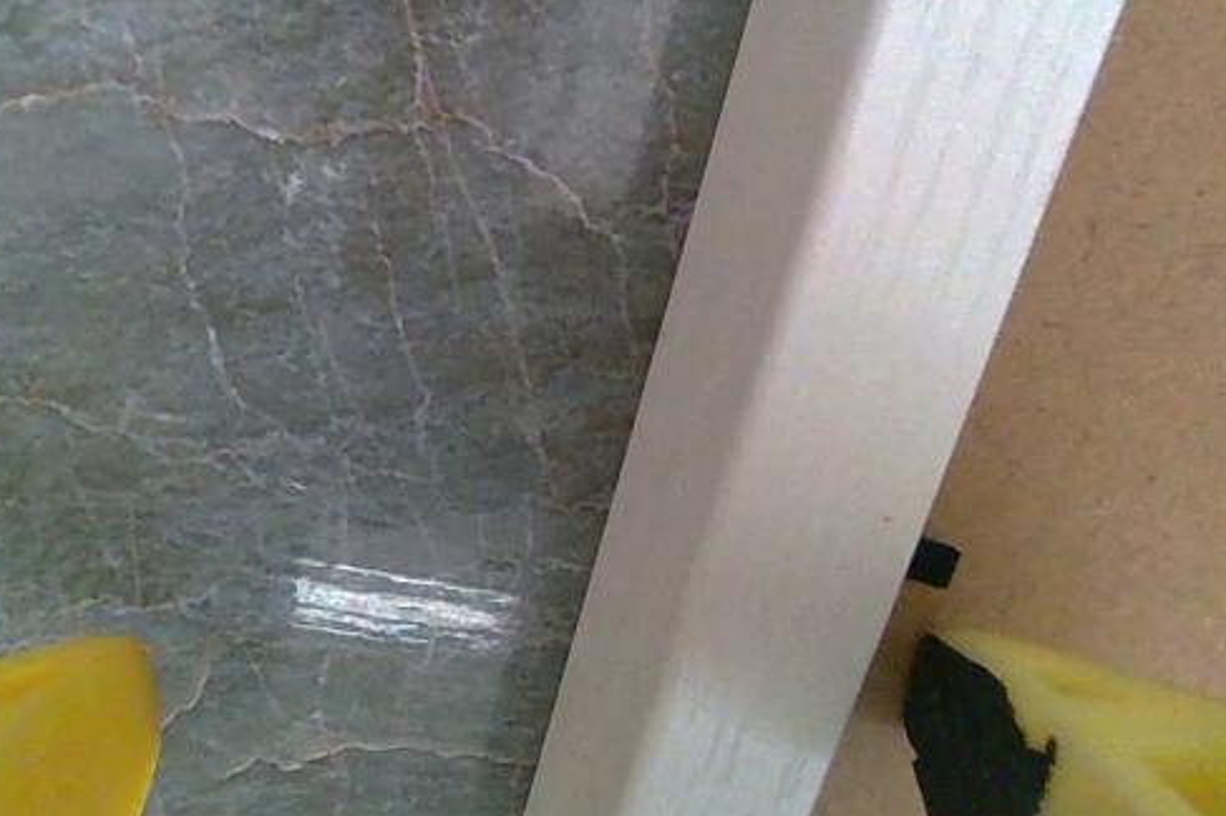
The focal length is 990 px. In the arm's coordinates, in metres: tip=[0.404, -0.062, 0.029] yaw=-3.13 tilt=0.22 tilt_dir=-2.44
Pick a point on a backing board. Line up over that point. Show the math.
Backing board: at (1184, 341)
Going straight down, the gripper lands at: (505, 592)
Error right in the picture ~ 0.076 m
Error up in the picture ~ 0.024 m
Picture right, in the arm's axes = (cos(yaw), sin(yaw)) = (cos(-3.13), sin(-3.13)) = (-1.000, -0.012)
Picture up, in the arm's axes = (-sin(yaw), cos(yaw)) = (0.012, -1.000)
Move = error right * picture right + error up * picture up = 0.076 * (-1.000, -0.012) + 0.024 * (0.012, -1.000) = (-0.076, -0.025) m
New position = tip + move = (0.404, -0.062) + (-0.076, -0.025) = (0.328, -0.087) m
Length of the move = sqrt((-0.076)**2 + (-0.025)**2) = 0.080 m
Lined up before the move (within 0.02 m)? 0.080 >= 0.02, so no
